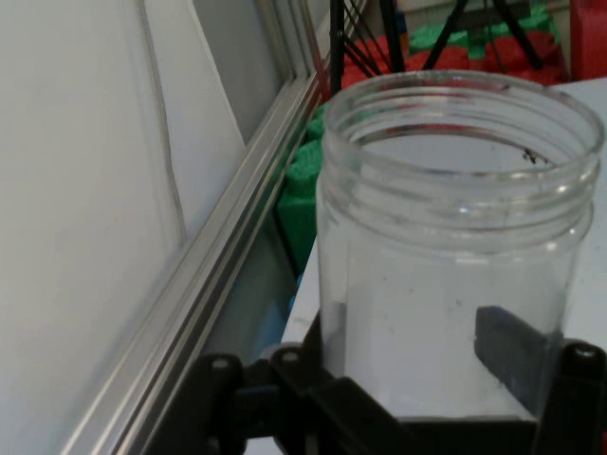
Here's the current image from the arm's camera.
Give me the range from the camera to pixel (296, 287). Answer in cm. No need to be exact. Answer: About 113 centimeters from the camera.
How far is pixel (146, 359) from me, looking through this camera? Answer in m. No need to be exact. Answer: Close to 0.57 meters.
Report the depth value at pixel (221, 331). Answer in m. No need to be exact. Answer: It's roughly 0.83 meters from the lens.
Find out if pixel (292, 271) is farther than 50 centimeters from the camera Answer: Yes.
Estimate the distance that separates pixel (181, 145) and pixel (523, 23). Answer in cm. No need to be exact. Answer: It comes to 74 centimeters.
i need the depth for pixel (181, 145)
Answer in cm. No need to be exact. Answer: The depth is 78 centimeters.
